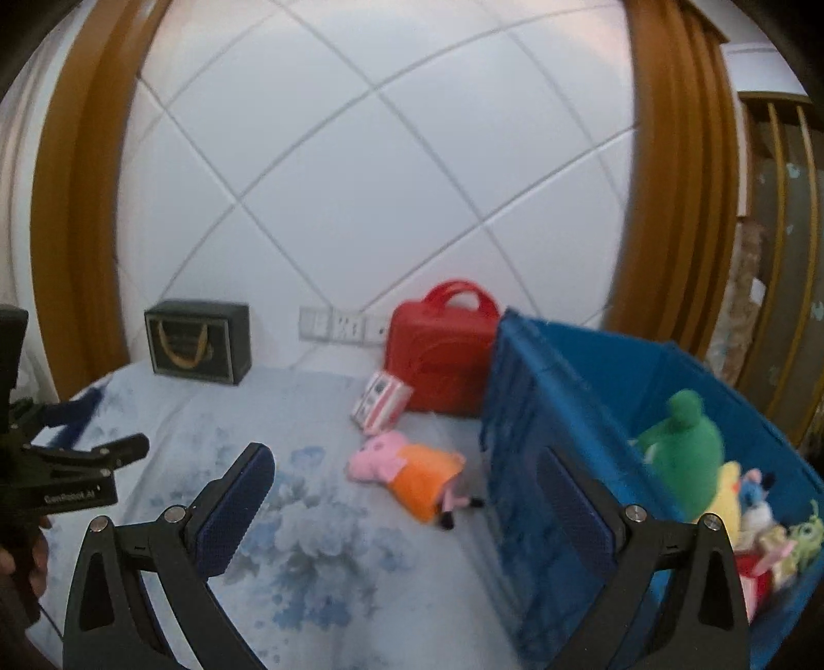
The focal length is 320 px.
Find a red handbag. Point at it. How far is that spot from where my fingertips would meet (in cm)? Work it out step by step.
Where the fingertips would meet: at (408, 438), depth: about 12.9 cm
Red handbag: at (439, 347), depth: about 64.4 cm
Ahead = object depth - fingertip depth = 64.4 - 12.9 = 51.5 cm
Right of the fingertips: about 6.6 cm
Down from the fingertips: about -4.4 cm
Straight-line distance = sqrt(ahead^2 + right^2 + down^2) = sqrt(51.5^2 + 6.6^2 + (-4.4)^2) = 52.1 cm
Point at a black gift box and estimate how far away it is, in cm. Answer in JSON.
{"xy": [195, 338], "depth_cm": 63.7}
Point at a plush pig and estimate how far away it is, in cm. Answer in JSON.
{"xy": [422, 475], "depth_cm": 45.5}
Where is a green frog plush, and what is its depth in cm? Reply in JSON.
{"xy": [668, 450], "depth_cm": 21.3}
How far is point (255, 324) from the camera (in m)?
0.763
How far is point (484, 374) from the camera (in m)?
0.669
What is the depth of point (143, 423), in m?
0.498
